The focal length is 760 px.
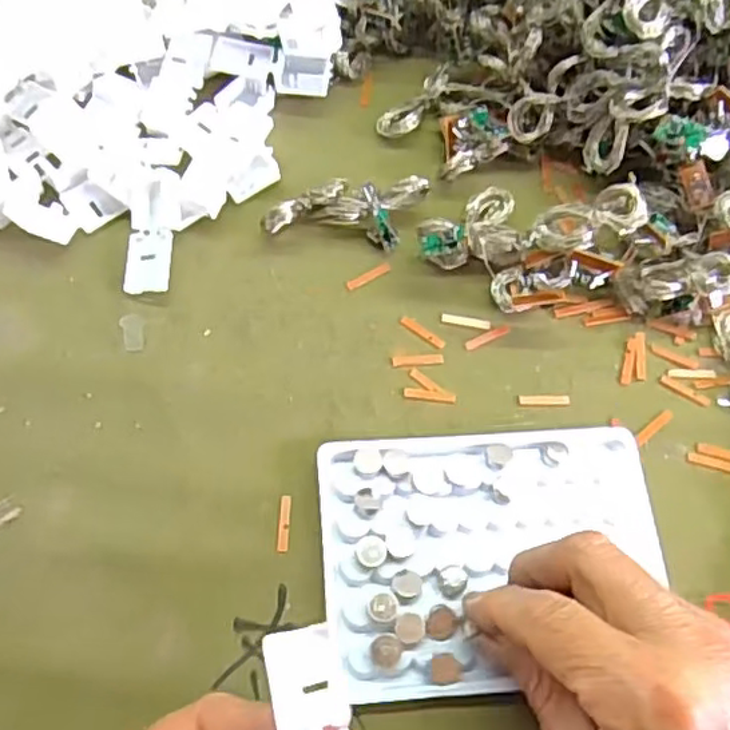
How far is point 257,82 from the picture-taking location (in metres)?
0.36

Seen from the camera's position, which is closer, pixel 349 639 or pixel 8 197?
pixel 349 639

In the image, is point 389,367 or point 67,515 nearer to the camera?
point 67,515

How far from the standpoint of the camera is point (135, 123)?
347 mm

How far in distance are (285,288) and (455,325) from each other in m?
0.08

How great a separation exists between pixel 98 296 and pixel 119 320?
1.6cm

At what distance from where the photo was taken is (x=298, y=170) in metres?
0.36

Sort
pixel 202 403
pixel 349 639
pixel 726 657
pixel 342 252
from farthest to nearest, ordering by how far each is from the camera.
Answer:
1. pixel 342 252
2. pixel 202 403
3. pixel 349 639
4. pixel 726 657

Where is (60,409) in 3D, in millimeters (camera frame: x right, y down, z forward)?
(-121, 18, 301)

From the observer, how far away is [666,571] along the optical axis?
0.29 m

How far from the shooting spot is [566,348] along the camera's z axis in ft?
1.09

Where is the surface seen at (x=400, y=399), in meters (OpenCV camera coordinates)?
(0.015, 0.014, 0.316)

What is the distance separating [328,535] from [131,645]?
3.10 inches

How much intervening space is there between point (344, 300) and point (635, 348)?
130mm

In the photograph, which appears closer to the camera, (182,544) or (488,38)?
(182,544)

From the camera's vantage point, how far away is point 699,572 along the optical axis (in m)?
0.30

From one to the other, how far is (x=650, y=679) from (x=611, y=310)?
18.1cm

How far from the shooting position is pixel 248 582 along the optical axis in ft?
0.92

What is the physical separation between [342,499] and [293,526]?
0.02 m

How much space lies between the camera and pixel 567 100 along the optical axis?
0.35 metres

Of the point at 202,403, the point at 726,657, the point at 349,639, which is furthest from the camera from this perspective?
the point at 202,403

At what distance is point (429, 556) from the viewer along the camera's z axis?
28.6 centimetres

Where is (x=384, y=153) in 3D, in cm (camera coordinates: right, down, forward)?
(0.9, -10.3, 37.0)
